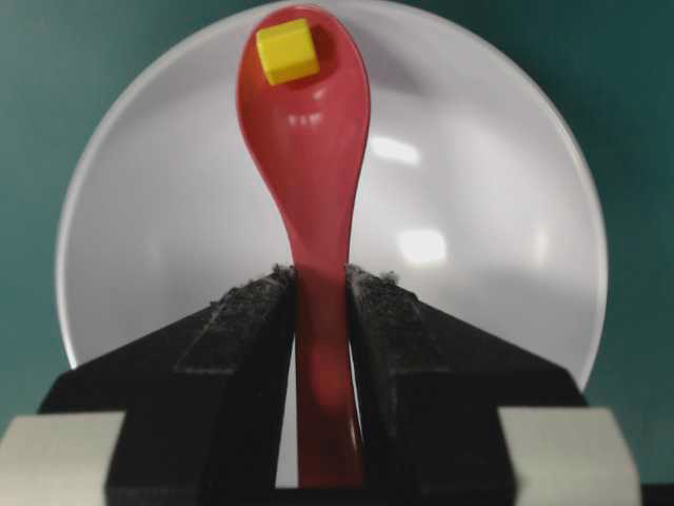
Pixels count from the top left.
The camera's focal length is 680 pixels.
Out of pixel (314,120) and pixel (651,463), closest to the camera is pixel (314,120).
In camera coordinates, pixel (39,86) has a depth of 26.2 cm.
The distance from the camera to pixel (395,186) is 24.9 cm.
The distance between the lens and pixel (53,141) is 26.6 cm.
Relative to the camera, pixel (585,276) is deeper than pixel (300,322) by 3.5 cm.
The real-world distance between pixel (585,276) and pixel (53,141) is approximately 20.0 cm.
